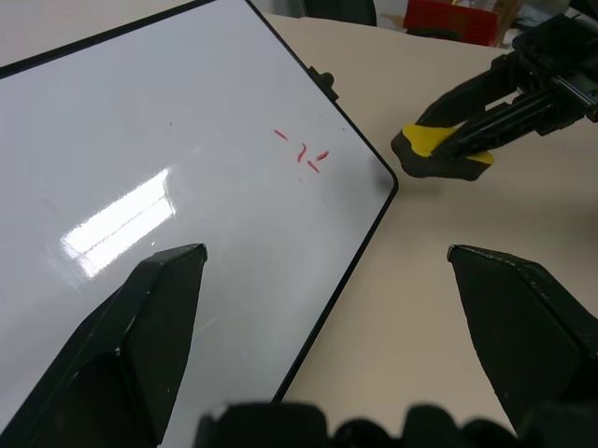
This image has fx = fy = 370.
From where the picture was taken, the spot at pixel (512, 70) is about 230 millimetres away.
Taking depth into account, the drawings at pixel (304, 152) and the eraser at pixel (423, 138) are 79 millimetres apart.
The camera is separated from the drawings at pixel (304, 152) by 257 millimetres.
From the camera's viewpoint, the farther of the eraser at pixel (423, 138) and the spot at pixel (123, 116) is the eraser at pixel (423, 138).
